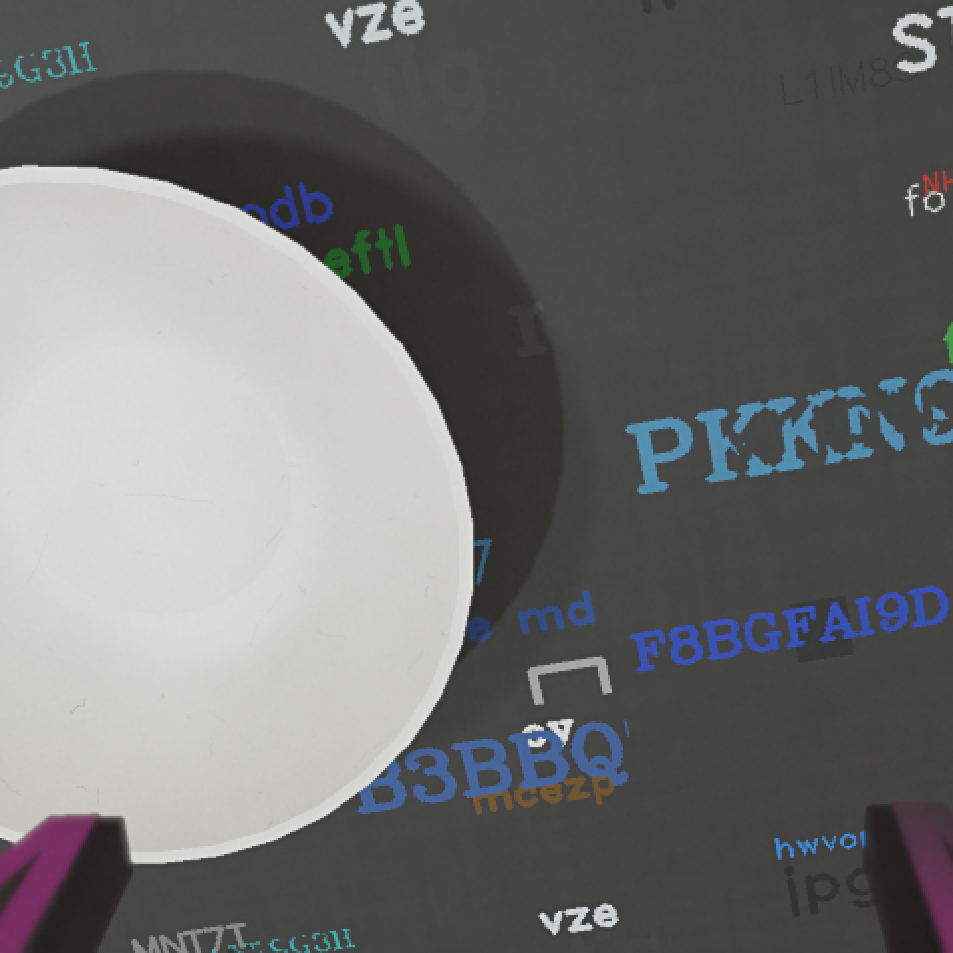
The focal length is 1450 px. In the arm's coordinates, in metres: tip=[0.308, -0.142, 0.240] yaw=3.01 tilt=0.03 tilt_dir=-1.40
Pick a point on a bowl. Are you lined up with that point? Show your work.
Bowl: at (96, 511)
Going straight down, the gripper lands at: (557, 297)
Gap right in the picture: about -0.111 m
Gap up in the picture: about -0.049 m
Picture right, in the arm's axes = (cos(yaw), sin(yaw)) = (cos(3.01), sin(3.01)) = (-0.991, 0.131)
Picture up, in the arm's axes = (-sin(yaw), cos(yaw)) = (-0.131, -0.991)
Move = gap right * picture right + gap up * picture up = -0.111 * (-0.991, 0.131) + (-0.049) * (-0.131, -0.991) = (0.116, 0.034) m
New position = tip + move = (0.308, -0.142) + (0.116, 0.034) = (0.424, -0.108) m
Length of the move = sqrt(0.116^2 + 0.034^2) = 0.121 m
Lined up (within 0.02 m)? 0.121 >= 0.02, so no
